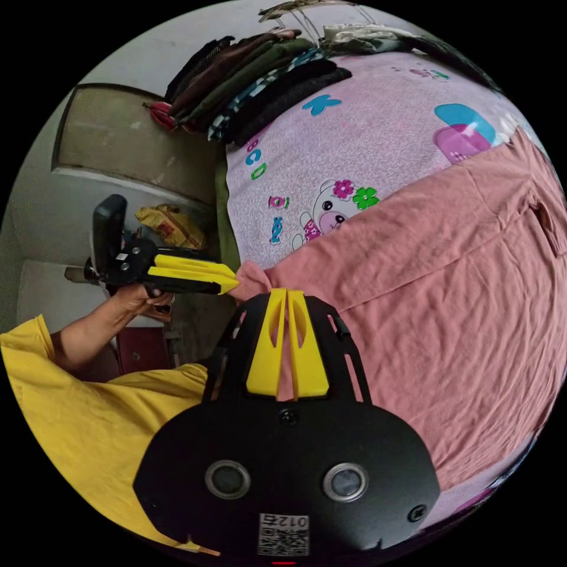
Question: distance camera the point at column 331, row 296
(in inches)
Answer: Approx. 6.7 inches.

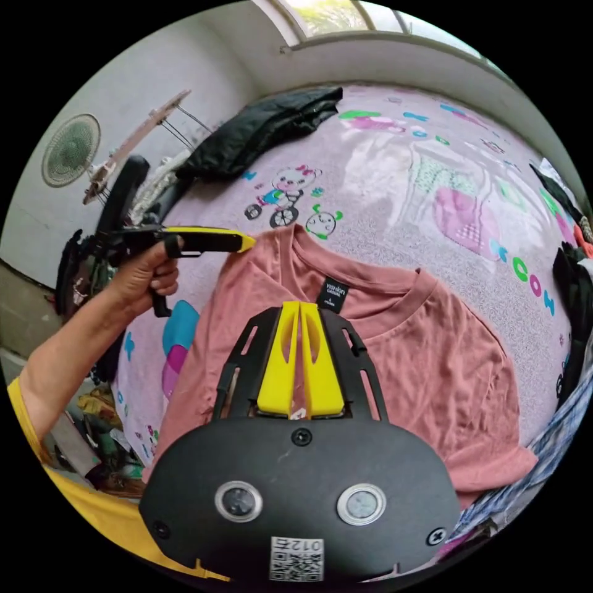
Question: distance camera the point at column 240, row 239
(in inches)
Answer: Approx. 8.4 inches.

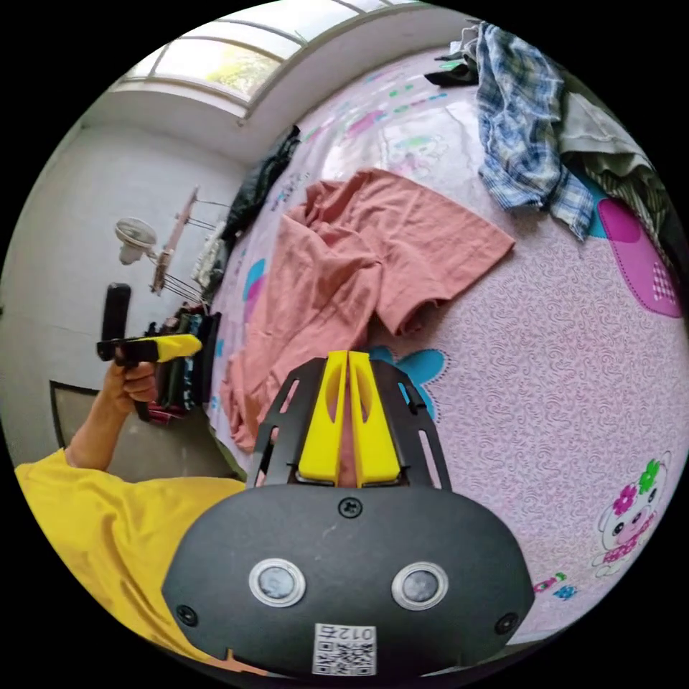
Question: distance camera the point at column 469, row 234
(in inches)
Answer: Approx. 5.5 inches.

